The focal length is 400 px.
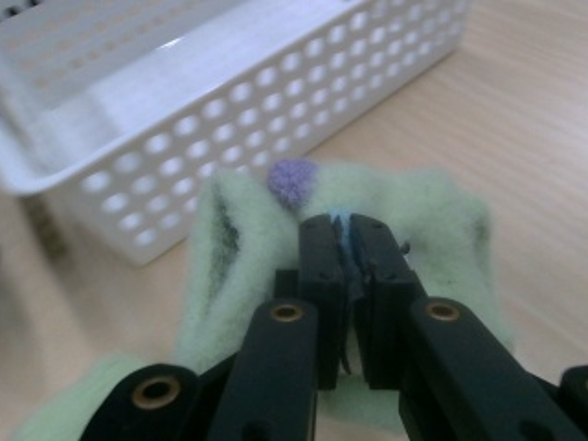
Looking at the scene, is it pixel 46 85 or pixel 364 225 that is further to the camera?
pixel 46 85

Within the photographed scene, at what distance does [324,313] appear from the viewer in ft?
0.247

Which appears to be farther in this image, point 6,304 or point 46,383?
point 6,304

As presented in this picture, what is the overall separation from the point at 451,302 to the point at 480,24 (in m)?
0.302

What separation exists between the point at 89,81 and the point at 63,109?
0.031 meters

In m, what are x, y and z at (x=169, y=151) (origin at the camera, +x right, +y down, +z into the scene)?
(-0.055, -0.031, 0.179)

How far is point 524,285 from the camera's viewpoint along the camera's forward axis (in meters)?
0.184

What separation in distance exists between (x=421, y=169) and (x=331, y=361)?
0.178m

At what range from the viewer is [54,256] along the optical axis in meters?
0.239

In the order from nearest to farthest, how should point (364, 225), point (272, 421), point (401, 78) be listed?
point (272, 421)
point (364, 225)
point (401, 78)

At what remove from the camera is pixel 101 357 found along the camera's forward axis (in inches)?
7.81

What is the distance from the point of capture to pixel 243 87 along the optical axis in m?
0.181

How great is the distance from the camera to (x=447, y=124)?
0.249 meters

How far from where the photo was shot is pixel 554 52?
0.887 ft

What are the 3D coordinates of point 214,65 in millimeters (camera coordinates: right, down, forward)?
(-64, -125, 323)

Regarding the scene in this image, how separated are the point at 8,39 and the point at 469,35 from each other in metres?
0.331

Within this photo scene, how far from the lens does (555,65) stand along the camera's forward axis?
0.263m

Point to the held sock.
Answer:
(445,239)
